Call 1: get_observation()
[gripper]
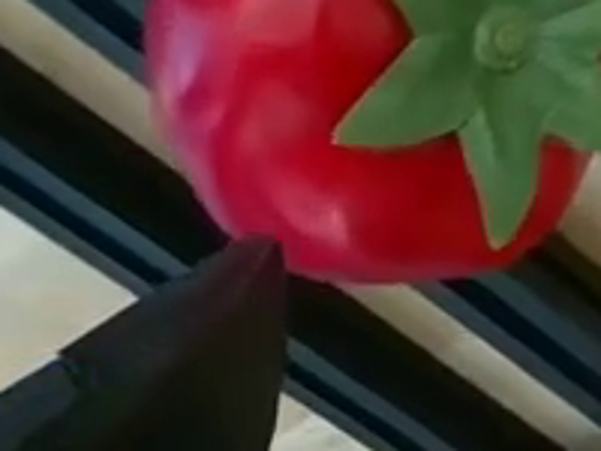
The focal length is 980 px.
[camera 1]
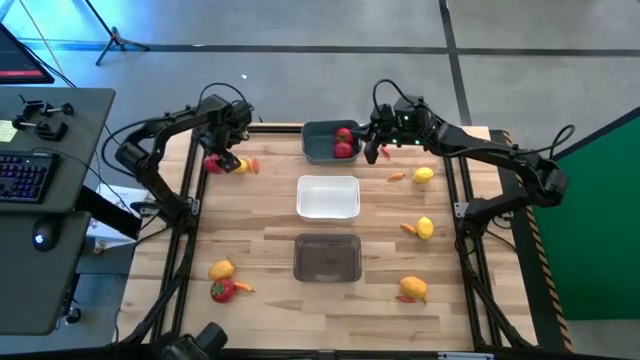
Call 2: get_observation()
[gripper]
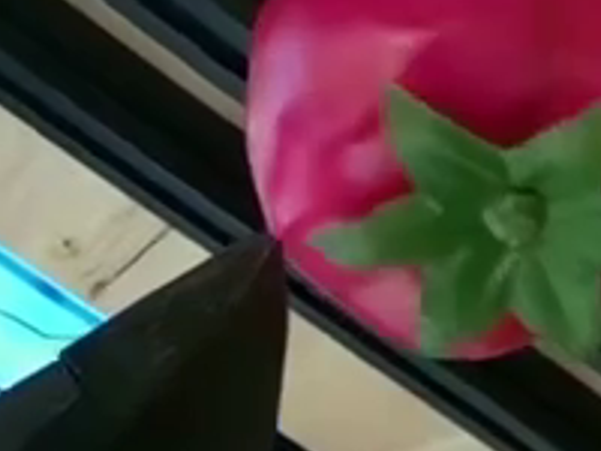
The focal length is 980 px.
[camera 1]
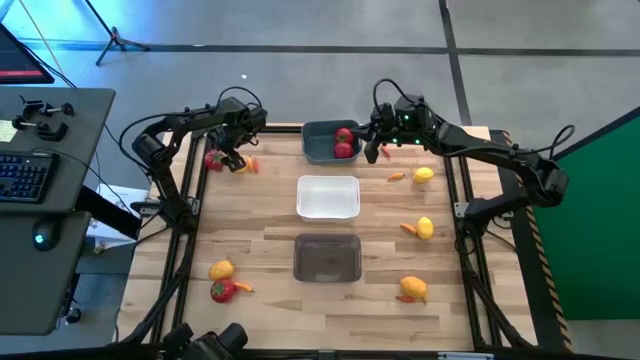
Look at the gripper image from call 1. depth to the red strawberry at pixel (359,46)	12 cm
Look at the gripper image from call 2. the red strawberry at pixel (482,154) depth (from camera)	11 cm
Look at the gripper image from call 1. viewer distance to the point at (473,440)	24 cm
